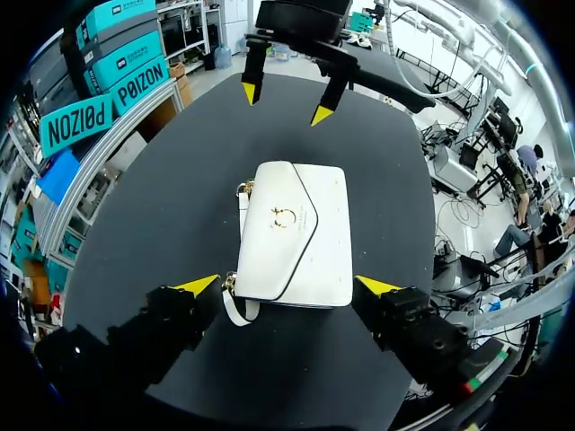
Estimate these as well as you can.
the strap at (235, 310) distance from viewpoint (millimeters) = 199
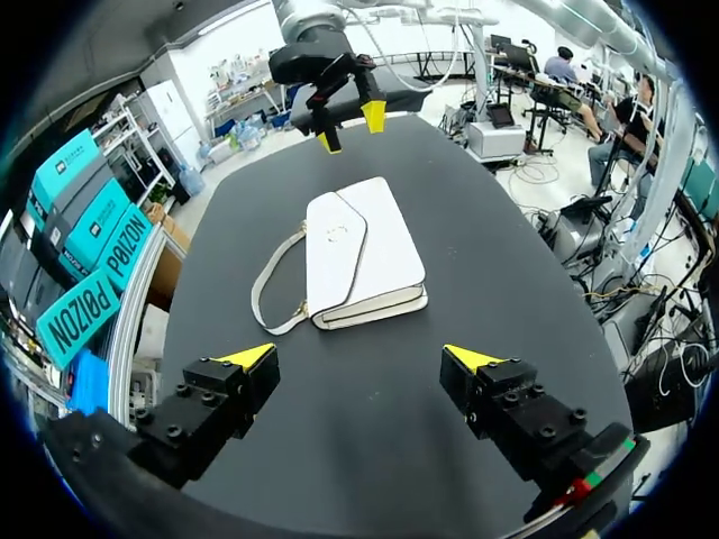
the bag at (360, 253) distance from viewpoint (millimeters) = 268
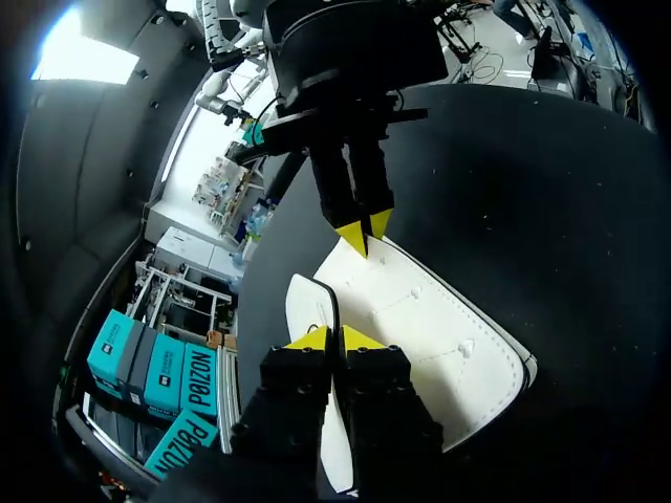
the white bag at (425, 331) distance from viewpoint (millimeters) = 115
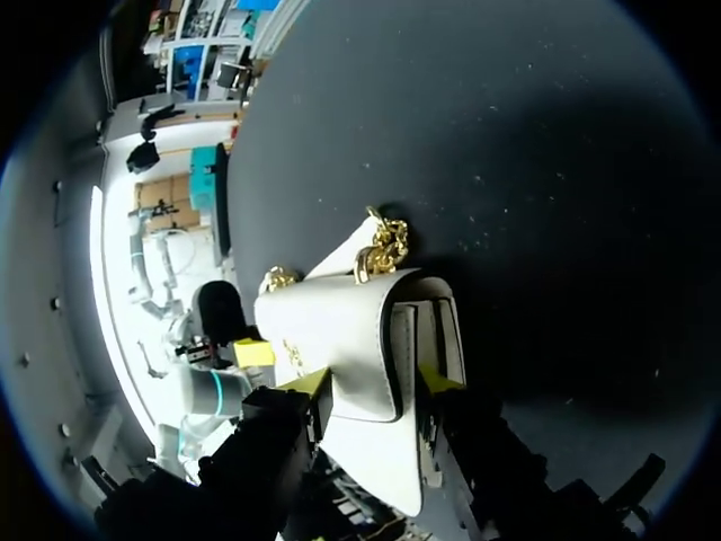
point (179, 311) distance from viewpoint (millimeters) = 1389
